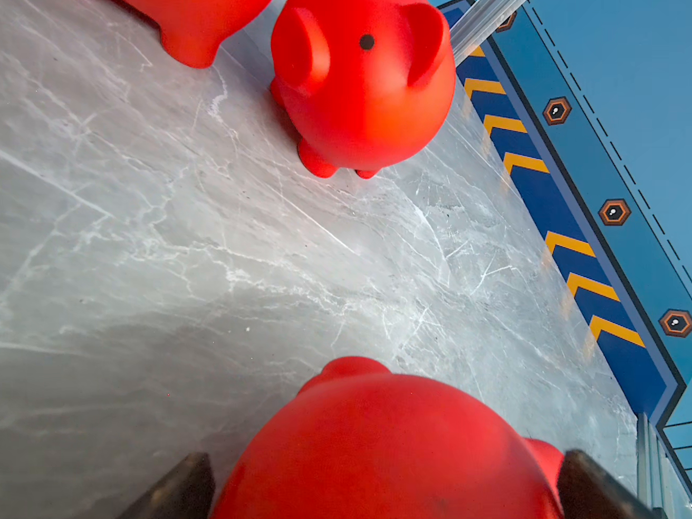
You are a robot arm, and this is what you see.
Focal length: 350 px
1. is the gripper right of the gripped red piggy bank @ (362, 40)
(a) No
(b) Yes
(b)
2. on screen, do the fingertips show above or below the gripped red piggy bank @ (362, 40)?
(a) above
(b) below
(b)
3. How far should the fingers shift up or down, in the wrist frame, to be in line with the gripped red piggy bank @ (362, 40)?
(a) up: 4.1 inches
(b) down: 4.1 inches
(a)
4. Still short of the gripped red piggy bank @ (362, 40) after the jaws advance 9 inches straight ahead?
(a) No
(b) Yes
(a)
